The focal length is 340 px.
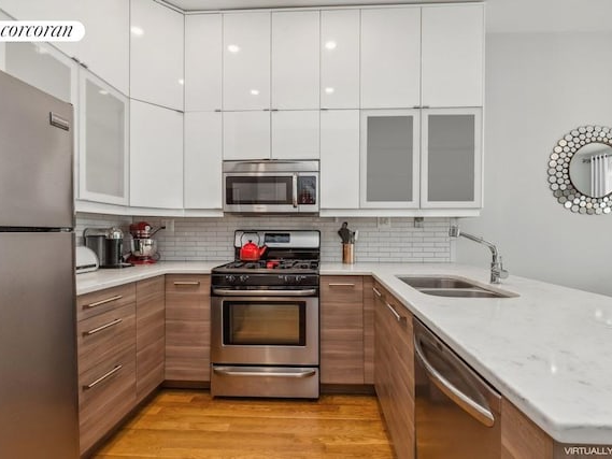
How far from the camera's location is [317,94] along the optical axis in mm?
2588

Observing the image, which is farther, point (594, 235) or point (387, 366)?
point (594, 235)

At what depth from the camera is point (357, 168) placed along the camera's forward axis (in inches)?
102

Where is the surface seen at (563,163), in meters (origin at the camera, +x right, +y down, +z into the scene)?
(2.14, -0.55, 2.82)

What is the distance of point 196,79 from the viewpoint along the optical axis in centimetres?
266

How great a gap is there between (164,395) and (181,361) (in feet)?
0.82

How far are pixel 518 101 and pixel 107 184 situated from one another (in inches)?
127

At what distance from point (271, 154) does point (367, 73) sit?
0.93 metres

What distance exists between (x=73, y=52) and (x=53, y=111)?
102cm

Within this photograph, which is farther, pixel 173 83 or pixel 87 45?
pixel 173 83

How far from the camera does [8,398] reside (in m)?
1.02

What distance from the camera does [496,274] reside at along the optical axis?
1.70 meters

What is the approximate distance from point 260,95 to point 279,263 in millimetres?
1290

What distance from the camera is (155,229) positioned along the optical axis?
2.99 meters

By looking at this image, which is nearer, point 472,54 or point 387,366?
point 387,366

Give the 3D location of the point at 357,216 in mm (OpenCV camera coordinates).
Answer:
(406, -102, 2692)

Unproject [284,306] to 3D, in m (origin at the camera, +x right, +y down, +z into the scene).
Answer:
(-0.14, 0.52, 2.33)

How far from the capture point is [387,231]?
291 cm

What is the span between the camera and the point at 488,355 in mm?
717

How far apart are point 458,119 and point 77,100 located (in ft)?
8.10

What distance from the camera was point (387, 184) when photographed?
2579mm
